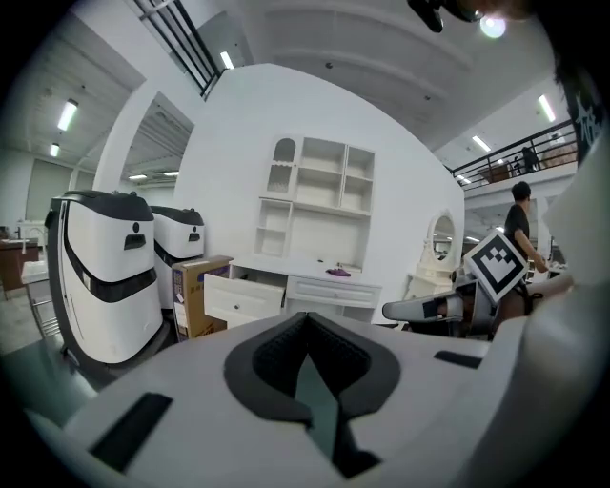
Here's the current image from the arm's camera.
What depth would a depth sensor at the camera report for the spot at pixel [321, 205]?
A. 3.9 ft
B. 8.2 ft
A
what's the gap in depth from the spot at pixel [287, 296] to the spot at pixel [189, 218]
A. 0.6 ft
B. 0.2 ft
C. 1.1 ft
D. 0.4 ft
A
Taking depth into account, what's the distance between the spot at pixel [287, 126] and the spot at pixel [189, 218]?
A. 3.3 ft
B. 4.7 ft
B
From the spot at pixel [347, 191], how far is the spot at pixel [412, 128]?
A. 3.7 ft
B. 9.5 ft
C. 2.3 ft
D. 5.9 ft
B
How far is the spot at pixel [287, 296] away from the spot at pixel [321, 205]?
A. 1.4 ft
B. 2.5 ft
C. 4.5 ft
B
